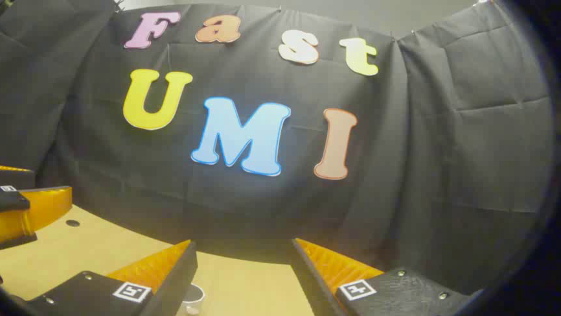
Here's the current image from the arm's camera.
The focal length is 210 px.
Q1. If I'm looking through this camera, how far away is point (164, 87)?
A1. Estimated at 29.5 inches.

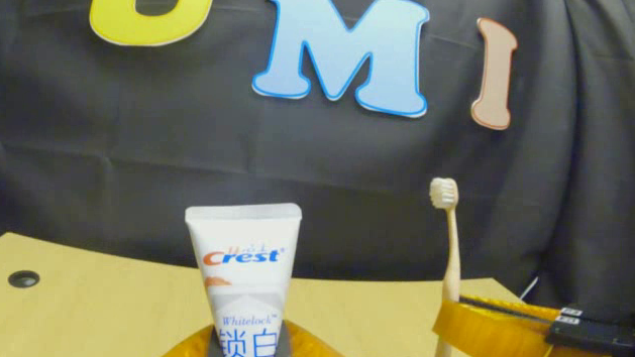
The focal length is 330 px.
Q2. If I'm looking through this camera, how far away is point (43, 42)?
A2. Estimated at 21.3 inches.

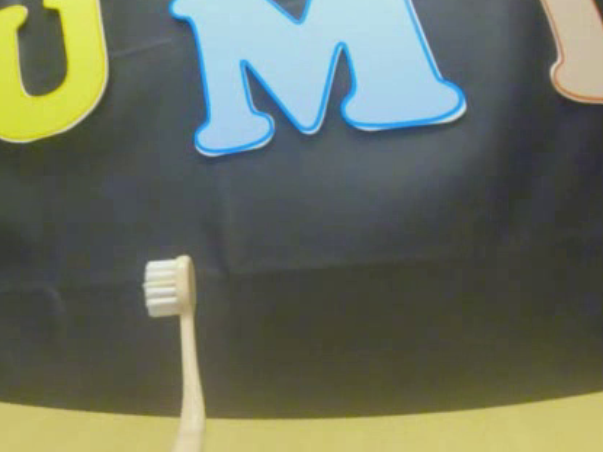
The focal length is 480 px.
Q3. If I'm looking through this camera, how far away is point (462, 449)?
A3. Estimated at 15.6 inches.

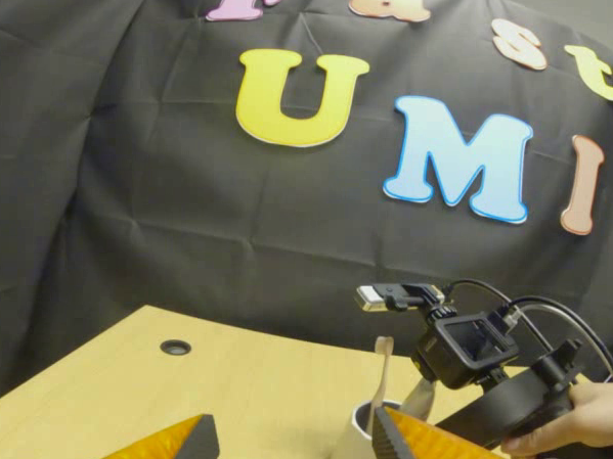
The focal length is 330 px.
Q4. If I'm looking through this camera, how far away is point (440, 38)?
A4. Estimated at 32.8 inches.

